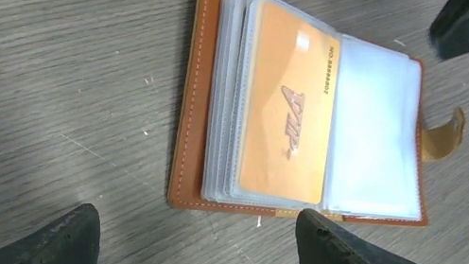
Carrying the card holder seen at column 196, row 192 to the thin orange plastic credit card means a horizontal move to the right in the frame.
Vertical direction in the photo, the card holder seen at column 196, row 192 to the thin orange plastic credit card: up.
